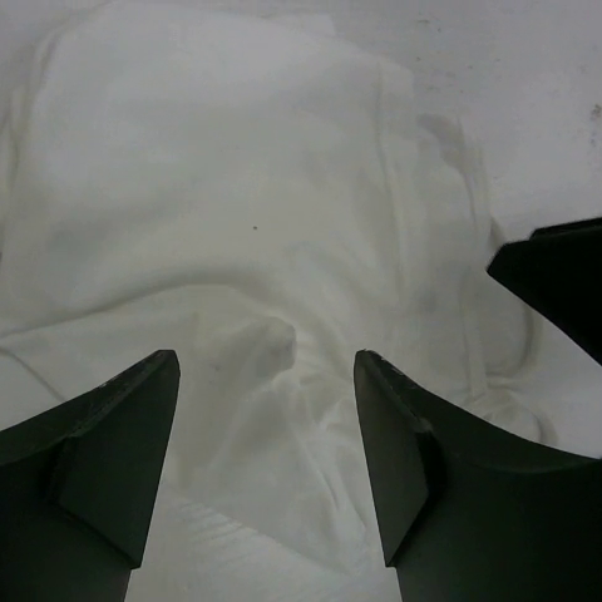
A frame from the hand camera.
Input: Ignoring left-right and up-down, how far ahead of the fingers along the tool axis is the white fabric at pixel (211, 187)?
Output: 8.6 cm
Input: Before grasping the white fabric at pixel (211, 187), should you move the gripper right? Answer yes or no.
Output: no
